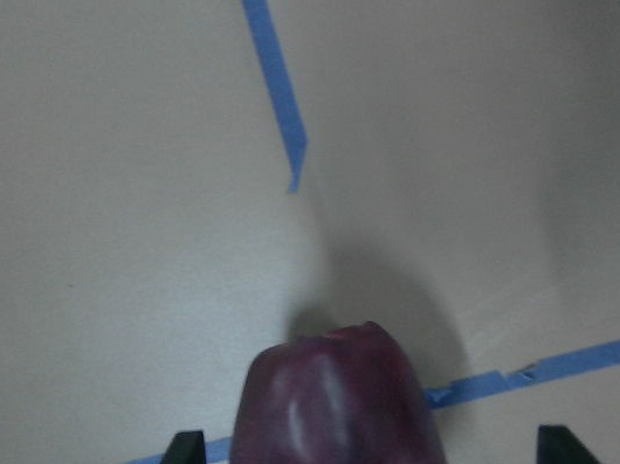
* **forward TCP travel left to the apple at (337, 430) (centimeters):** 1.1
